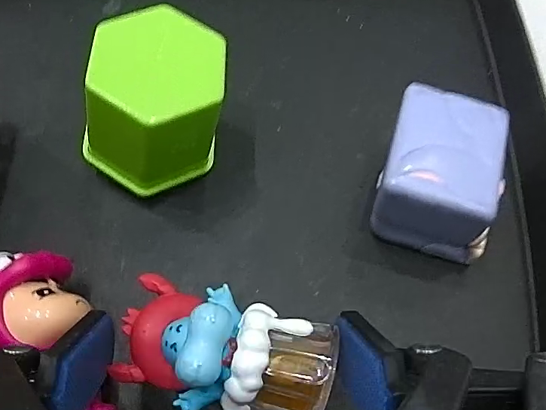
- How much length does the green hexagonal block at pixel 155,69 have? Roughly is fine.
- 0.07 m
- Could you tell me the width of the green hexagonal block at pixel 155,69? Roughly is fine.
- 0.05 m
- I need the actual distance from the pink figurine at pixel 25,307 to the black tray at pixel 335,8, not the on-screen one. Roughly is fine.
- 0.19 m
